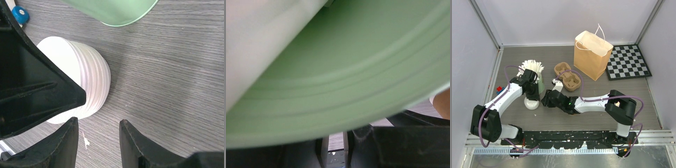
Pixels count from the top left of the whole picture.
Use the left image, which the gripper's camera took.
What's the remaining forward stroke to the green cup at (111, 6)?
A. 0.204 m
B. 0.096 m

B. 0.096 m

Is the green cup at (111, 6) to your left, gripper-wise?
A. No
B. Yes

A. No

